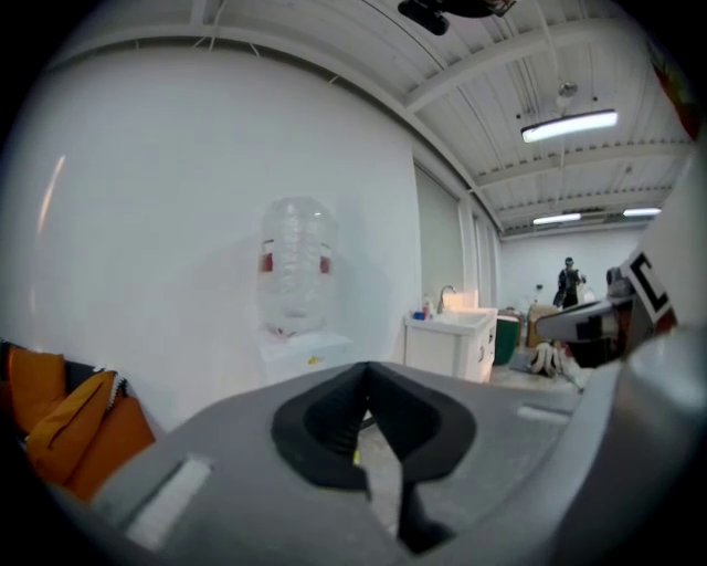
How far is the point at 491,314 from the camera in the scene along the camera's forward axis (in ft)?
3.999

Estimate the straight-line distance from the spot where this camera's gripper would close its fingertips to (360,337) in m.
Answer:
0.899

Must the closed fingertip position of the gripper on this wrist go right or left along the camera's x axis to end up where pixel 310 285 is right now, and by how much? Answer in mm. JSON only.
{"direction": "left", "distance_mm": 164}

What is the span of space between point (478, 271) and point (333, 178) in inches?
113.84

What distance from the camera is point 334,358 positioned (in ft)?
1.637

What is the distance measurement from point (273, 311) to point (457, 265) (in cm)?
232.1

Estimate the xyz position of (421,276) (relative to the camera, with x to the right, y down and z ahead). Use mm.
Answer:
(525, -22, 1373)

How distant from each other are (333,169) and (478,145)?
7.091ft

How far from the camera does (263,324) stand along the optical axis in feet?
1.645

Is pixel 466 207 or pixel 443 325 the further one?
pixel 466 207

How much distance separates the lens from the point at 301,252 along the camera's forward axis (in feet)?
1.612

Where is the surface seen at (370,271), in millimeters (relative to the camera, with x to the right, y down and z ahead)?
(66, -51, 1029)

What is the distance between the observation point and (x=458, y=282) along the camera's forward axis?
2100 millimetres

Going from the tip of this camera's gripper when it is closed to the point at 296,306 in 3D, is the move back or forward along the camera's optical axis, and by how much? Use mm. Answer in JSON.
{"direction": "forward", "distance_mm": 388}

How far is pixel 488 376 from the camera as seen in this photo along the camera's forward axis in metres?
1.322

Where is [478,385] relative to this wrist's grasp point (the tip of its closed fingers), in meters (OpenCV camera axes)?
(0.049, -0.002, -0.048)

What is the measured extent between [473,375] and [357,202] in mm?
1405

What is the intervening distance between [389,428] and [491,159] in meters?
3.127

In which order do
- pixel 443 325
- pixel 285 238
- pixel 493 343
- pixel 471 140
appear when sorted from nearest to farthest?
pixel 285 238, pixel 443 325, pixel 493 343, pixel 471 140

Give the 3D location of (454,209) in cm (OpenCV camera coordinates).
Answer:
(142.7, -106.0, 220.8)

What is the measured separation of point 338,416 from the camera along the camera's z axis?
0.073 meters

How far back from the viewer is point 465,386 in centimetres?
6.4

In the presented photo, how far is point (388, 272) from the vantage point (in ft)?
3.692

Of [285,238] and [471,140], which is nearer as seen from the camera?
[285,238]

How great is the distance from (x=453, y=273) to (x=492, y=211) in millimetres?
2186

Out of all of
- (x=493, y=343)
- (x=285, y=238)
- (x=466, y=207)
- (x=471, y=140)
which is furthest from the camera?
(x=466, y=207)

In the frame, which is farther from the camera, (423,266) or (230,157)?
(423,266)
